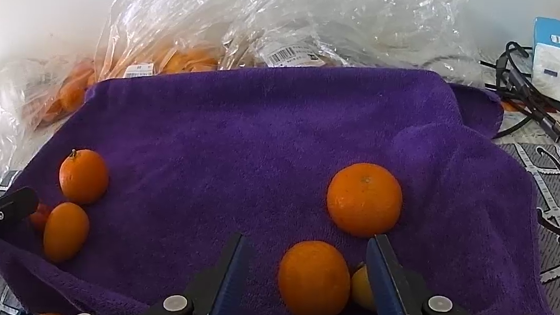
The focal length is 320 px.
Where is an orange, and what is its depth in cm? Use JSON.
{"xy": [363, 195], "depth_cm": 15.4}
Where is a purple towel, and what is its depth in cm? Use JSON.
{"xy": [212, 155], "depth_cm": 23.0}
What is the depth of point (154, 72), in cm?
30.1
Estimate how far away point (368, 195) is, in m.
0.153
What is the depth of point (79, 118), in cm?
25.1
